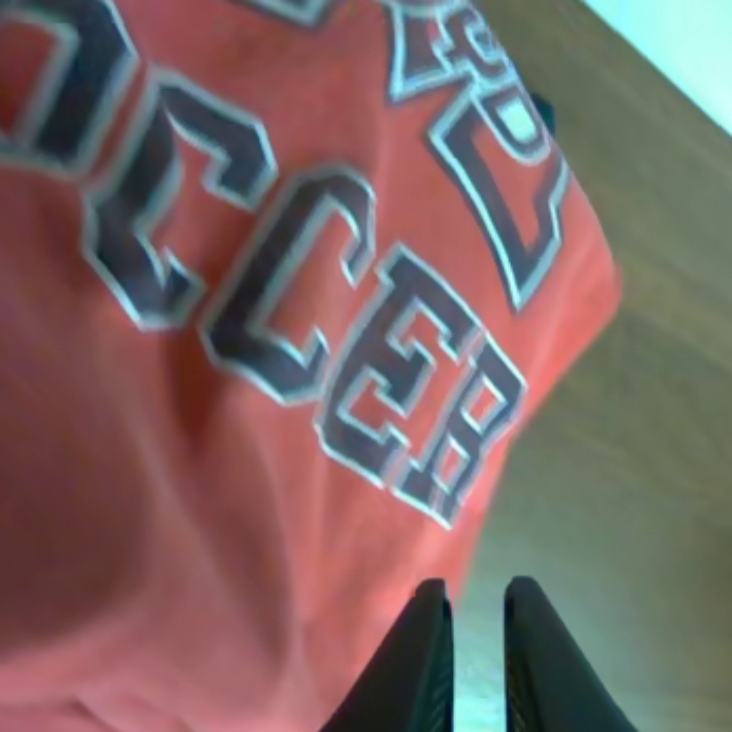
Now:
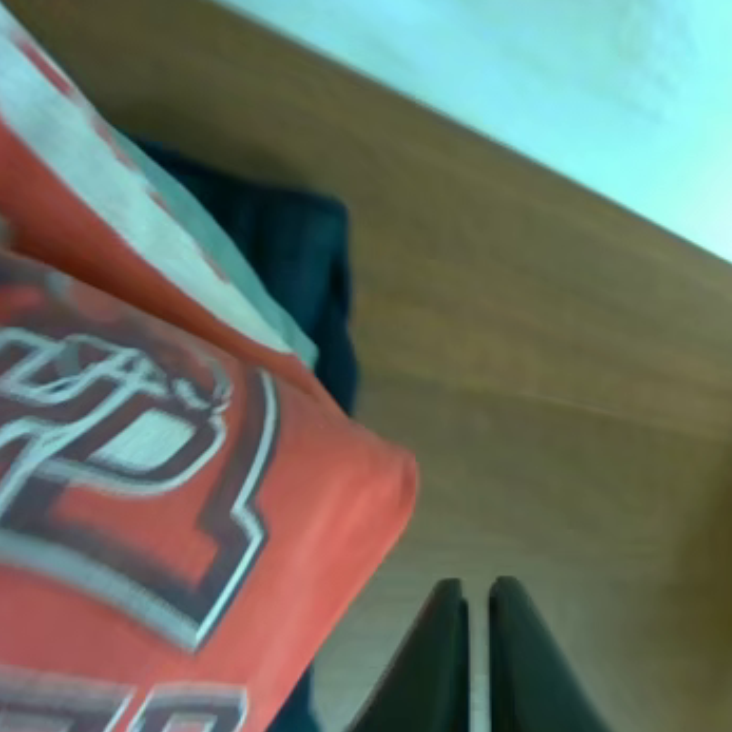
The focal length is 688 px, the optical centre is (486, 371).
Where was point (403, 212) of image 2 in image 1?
[590, 132]
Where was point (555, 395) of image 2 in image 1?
[682, 333]
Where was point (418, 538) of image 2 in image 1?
[543, 423]
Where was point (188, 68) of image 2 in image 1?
out of view
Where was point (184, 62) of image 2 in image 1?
out of view
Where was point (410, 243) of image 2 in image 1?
[590, 161]
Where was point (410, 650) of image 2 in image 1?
on the gripper
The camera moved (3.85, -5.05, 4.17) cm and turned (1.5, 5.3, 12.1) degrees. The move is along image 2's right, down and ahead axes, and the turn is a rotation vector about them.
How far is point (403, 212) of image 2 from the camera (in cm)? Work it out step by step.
In image 1: (590, 132)
Lens distortion: small
Without the rotation = (590, 132) rotated by (-1.5, -5.3, -12.1) degrees = (476, 144)
Parallax in x = 476 - 403 = 73 px
Pixels from centre = 476 - 486 = -10 px
Depth = (focal length * move right - pixels from centre * move ahead) / parallax = (688 * 3.85 - (-10) * 4.17) / 73 = (2648.8 - (-41.7)) / 73 = 2690.5 / 73 = 36.9 cm
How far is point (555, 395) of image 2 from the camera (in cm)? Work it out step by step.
In image 1: (682, 333)
Lens distortion: small
Without the rotation = (682, 333) rotated by (-1.5, -5.3, -12.1) degrees = (605, 319)
Parallax in y = 319 - 395 = -76 px
Pixels from centre = 319 - 371 = -52 px
Depth = (focal length * move down - pixels from centre * move ahead) / parallax = (688 * (-5.05) - (-52) * 4.17) / (-76) = (-3474.4 - (-216.84)) / (-76) = -3257.56 / (-76) = 42.9 cm
